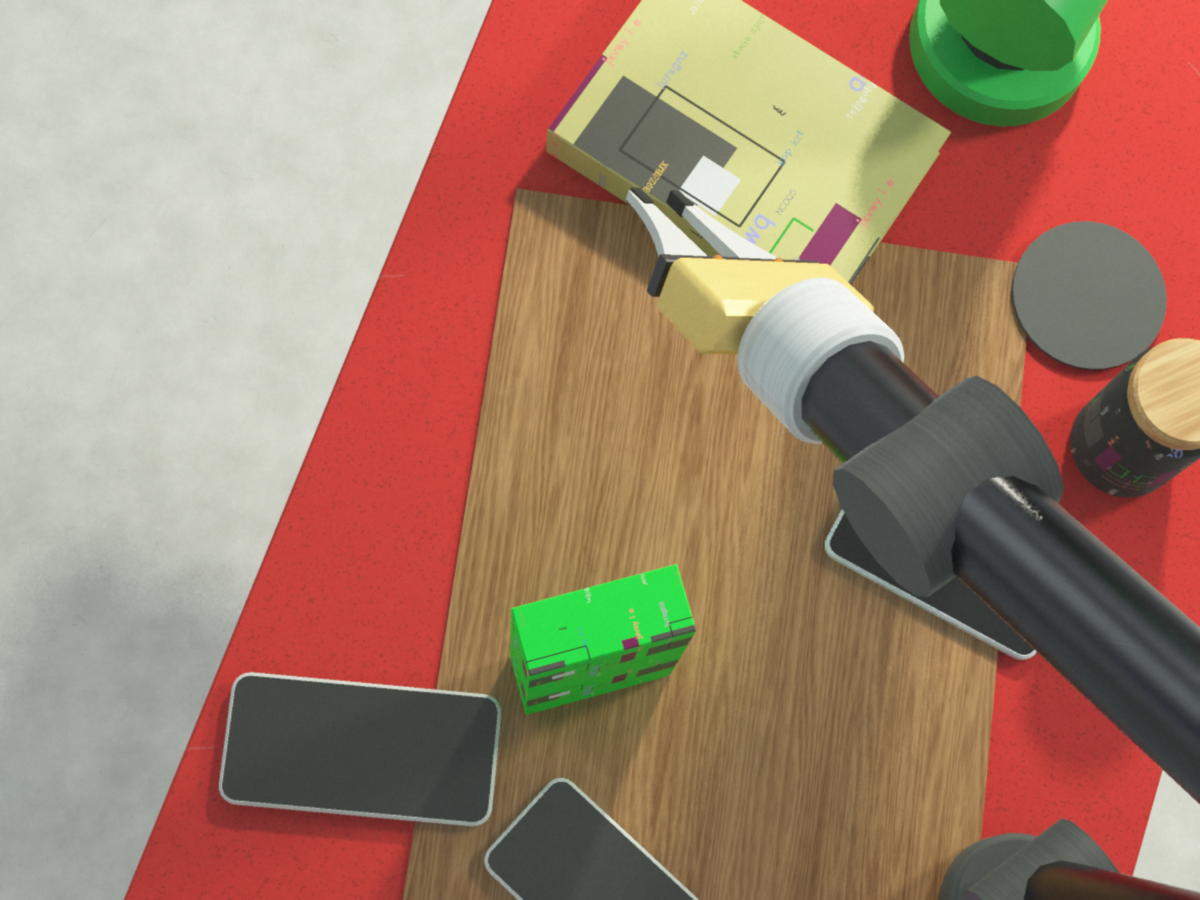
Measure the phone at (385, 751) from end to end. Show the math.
Physical span: about 15.9 cm
Edge pixels: (225, 736), (496, 762)
Span in the image = sqrt((496 - 225)^2 + (762 - 736)^2) = 272 px
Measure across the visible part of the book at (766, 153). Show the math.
Physical span: about 20.9 cm
Edge pixels: (604, 52), (887, 229)
Span in the image = sqrt((887 - 604)^2 + (229 - 52)^2) = 334 px
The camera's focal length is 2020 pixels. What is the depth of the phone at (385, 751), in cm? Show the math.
Distance from the camera = focal length * physical span / span in the image = 2020 * 15.9 / 272 = 118.1 cm
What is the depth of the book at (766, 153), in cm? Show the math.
Distance from the camera = focal length * physical span / span in the image = 2020 * 20.9 / 334 = 126.4 cm
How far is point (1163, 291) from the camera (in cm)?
127.8
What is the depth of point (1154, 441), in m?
1.143
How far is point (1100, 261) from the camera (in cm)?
128.1
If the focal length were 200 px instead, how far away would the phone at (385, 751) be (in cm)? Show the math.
Distance from the camera = focal length * physical span / span in the image = 200 * 15.9 / 272 = 11.7 cm
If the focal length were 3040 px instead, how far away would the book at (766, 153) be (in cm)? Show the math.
Distance from the camera = focal length * physical span / span in the image = 3040 * 20.9 / 334 = 190.2 cm
